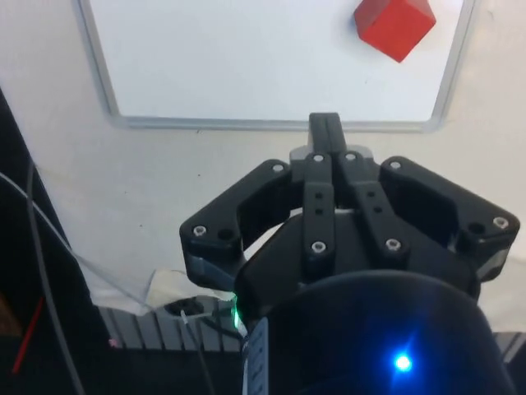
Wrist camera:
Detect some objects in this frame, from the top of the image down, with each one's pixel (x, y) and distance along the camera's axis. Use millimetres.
red cube: [394, 28], 450 mm
white board: [268, 64], 541 mm

